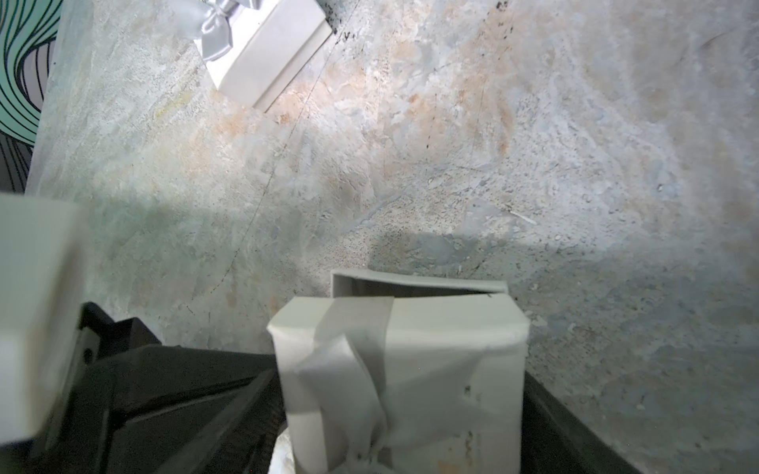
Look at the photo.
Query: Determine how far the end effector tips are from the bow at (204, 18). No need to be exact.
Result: About 0.22 m
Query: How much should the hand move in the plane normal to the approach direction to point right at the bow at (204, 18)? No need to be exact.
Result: Left by 0.12 m, then up by 0.13 m
